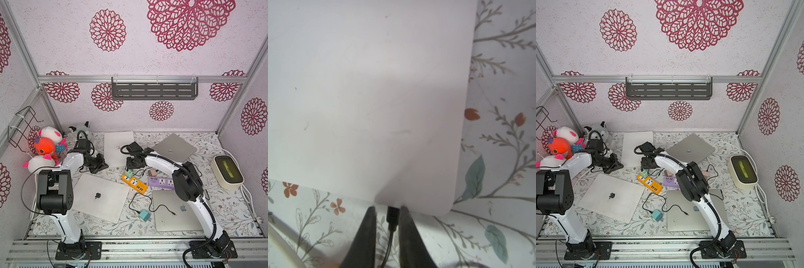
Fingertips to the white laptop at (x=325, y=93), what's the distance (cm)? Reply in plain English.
Measured from the fingertips, the white laptop at (x=325, y=93) is 8.5 cm away.
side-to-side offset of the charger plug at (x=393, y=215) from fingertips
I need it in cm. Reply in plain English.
The lateral offset of the charger plug at (x=393, y=215) from the gripper fingertips is 0.3 cm to the right.
